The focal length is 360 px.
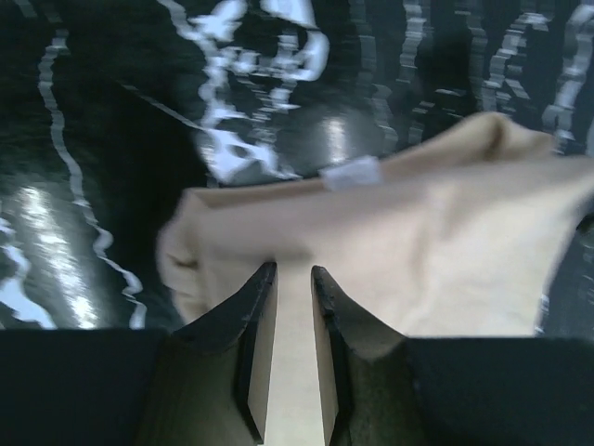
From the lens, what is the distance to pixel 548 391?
0.030 metres

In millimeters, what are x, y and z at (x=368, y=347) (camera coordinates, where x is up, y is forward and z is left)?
(-23, 68, -13)

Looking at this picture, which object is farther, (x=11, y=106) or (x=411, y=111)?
(x=411, y=111)

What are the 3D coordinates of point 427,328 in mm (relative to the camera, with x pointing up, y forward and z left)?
(-60, 211, -76)

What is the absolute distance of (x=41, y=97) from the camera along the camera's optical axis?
0.122 metres

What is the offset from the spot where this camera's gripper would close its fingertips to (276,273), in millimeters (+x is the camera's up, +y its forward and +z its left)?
(-1, 7, 8)

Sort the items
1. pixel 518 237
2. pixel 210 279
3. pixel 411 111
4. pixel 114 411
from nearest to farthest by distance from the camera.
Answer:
pixel 114 411 → pixel 210 279 → pixel 411 111 → pixel 518 237

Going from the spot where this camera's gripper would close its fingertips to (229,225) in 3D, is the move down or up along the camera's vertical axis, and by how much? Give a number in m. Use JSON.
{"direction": "up", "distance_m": 0.020}

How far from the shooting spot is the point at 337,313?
92 mm

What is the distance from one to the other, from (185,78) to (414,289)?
15.2 cm

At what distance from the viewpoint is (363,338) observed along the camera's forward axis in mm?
75

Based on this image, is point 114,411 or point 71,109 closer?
point 114,411

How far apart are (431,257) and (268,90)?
0.118m

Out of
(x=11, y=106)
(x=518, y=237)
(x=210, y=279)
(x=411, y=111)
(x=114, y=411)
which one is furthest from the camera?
(x=518, y=237)

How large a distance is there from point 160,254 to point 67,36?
85 mm

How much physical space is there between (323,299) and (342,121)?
9.9cm

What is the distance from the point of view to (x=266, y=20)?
14.4 cm

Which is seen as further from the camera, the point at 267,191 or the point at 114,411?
the point at 267,191

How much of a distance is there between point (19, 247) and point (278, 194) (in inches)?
4.03

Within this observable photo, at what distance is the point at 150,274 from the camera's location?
0.157 meters

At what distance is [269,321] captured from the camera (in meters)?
0.122

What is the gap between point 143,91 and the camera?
134mm

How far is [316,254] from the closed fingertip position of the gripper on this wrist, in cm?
1.8

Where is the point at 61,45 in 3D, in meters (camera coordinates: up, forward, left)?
(0.061, 0.120, 0.079)

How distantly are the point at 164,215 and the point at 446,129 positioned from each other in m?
0.154

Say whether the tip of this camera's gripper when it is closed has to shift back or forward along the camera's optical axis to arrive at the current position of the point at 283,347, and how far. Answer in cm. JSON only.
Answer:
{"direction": "forward", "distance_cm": 2.4}

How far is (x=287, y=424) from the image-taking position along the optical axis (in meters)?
0.187
